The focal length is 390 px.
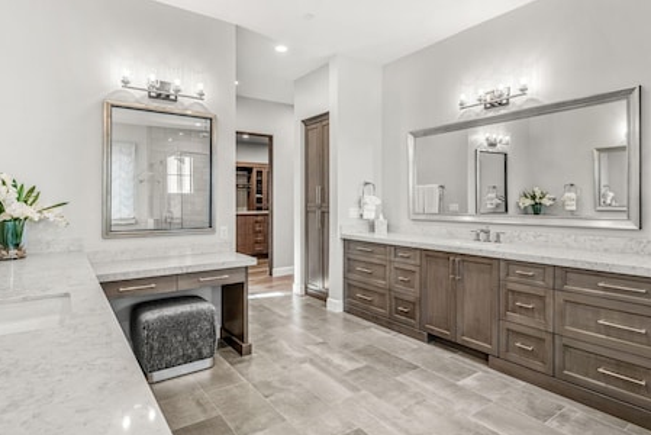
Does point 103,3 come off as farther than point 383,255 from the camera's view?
No

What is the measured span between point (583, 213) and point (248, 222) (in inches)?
231

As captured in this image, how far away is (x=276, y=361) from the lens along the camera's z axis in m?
3.11

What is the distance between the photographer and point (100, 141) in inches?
118

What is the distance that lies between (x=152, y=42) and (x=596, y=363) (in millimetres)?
3898

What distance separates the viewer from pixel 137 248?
123 inches

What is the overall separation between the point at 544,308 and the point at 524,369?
1.56ft

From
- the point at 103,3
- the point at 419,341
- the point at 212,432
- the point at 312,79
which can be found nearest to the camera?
the point at 212,432

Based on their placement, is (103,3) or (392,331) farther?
(392,331)

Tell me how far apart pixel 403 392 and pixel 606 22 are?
2.96 meters

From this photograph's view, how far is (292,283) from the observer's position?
5997 millimetres

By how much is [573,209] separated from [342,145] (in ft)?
7.69

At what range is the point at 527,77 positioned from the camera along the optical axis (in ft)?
10.7

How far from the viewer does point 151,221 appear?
10.5 ft

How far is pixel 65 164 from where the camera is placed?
9.44 ft

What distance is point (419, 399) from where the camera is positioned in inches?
100

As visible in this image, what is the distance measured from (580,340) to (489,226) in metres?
1.32

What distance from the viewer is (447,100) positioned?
13.0 ft

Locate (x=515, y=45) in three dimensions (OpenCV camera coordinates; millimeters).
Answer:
(1646, -1490, 3331)

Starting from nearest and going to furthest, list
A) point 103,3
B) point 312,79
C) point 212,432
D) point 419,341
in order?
1. point 212,432
2. point 103,3
3. point 419,341
4. point 312,79

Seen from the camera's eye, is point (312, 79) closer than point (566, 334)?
No

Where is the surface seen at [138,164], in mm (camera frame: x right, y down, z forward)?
(-1480, -425, 3133)

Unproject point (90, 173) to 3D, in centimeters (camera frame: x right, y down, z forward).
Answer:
(-175, -34, 296)
